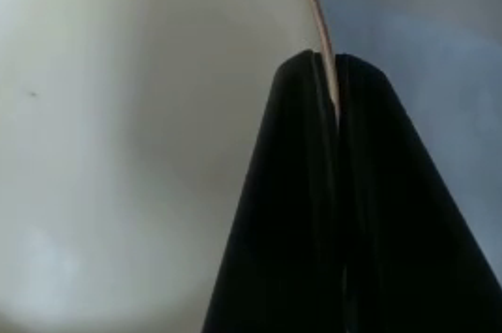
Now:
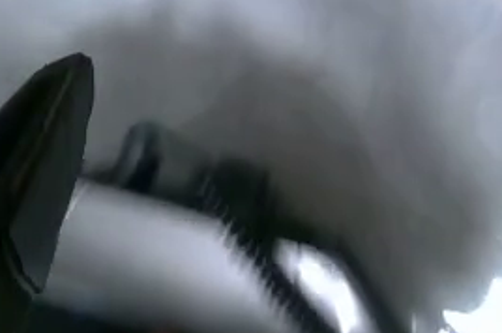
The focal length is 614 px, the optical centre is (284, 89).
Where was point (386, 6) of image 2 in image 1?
[368, 35]
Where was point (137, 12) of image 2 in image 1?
hidden
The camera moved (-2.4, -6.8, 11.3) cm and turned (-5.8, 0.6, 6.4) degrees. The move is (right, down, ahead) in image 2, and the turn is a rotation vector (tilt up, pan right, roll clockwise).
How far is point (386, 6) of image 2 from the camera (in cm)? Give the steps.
Match in image 1: (368, 35)
Lens distortion: small
Without the rotation = (368, 35) rotated by (5.8, -0.6, -6.4) degrees = (353, -37)
Parallax in y = -37 - 6 = -43 px
Pixels from centre = -37 - 89 = -126 px
Depth = (focal length * move down - pixels from centre * move ahead) / parallax = (614 * (-6.8) - (-126) * 11.3) / (-43) = (-4175.2 - (-1423.8)) / (-43) = -2751.4 / (-43) = 64.0 cm
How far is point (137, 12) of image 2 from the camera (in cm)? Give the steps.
Match in image 1: hidden, so can't triangulate
Depth ≈ 70.1 cm
